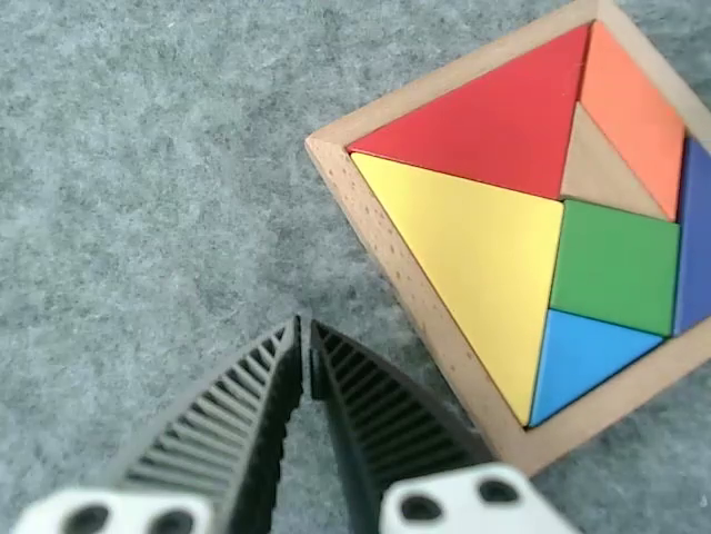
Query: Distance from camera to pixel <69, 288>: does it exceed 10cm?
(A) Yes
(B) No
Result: (A)
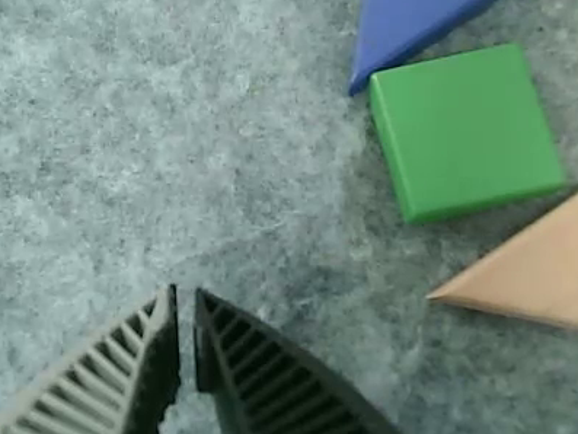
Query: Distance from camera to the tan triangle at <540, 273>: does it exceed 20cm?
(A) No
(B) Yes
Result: (A)
